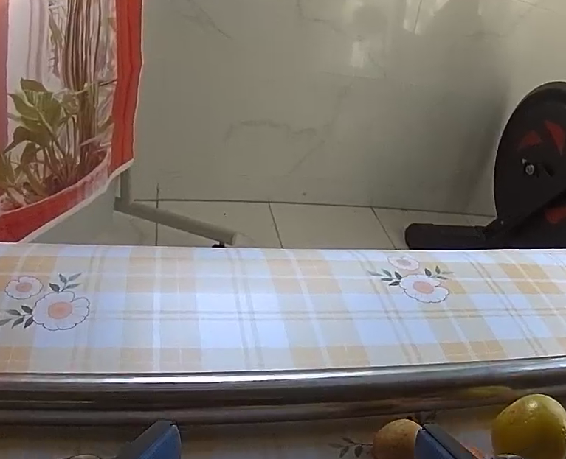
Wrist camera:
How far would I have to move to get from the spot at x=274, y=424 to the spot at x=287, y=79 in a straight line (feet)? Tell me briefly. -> ~3.7 feet
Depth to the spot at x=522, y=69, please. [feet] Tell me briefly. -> About 4.6 feet from the camera.
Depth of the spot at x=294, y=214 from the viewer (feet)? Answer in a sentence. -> It's 4.7 feet away.
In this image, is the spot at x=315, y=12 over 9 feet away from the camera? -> No
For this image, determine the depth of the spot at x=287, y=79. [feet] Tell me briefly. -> Roughly 4.3 feet.
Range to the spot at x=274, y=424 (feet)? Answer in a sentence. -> I'd estimate 0.9 feet.
